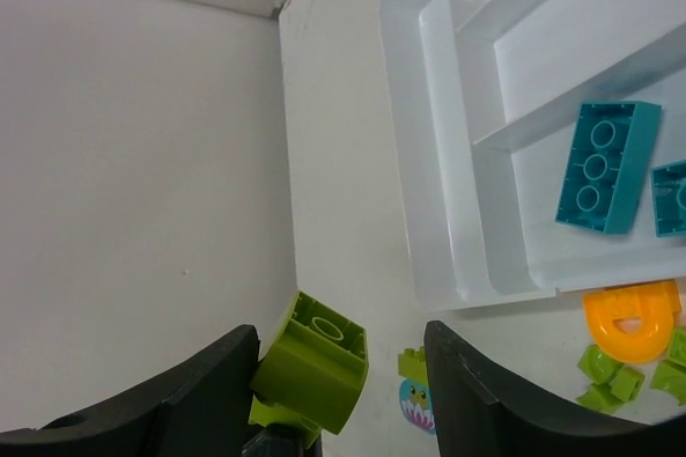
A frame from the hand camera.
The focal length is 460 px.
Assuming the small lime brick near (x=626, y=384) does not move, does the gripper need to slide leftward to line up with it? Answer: nope
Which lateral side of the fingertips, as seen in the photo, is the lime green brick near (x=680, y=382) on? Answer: right
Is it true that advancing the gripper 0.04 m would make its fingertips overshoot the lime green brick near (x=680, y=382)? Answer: yep
